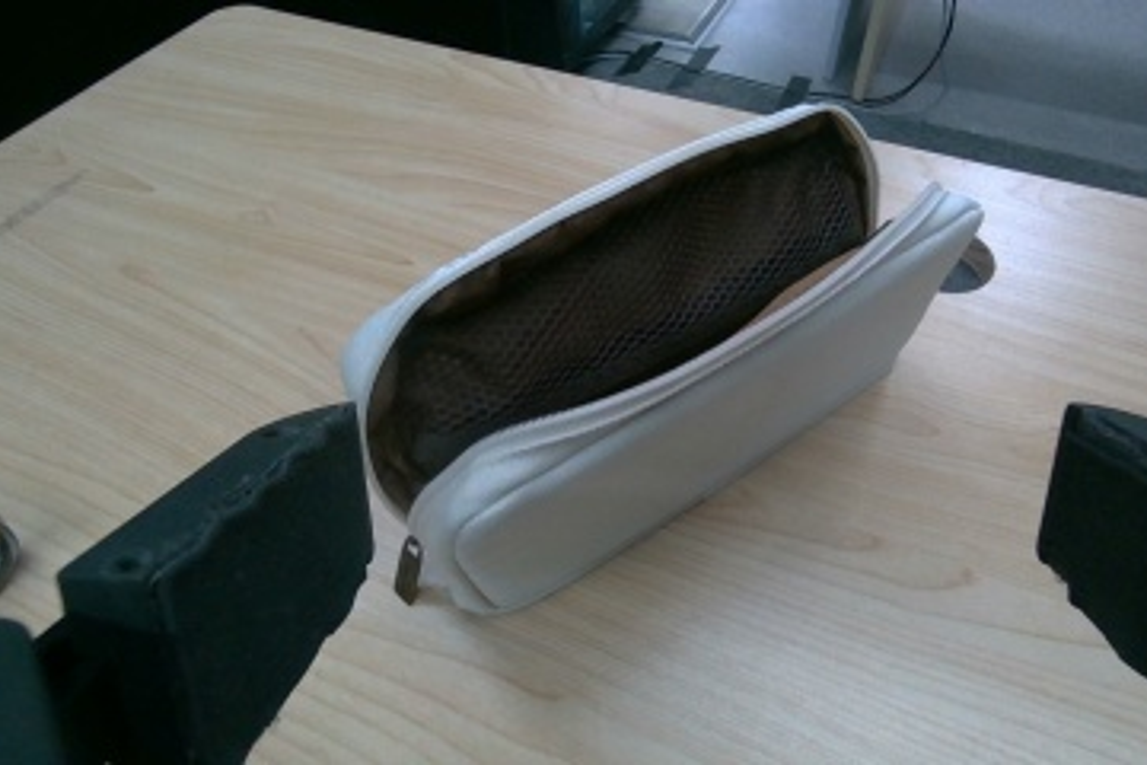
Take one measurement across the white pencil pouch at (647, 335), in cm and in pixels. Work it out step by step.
Actual span: about 19.9 cm
Opposite edges: (387, 500), (875, 192)
Span in the image = sqrt((875 - 387)^2 + (500 - 192)^2) = 577 px
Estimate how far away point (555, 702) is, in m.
0.23
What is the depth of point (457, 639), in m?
0.24
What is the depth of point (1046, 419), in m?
0.29
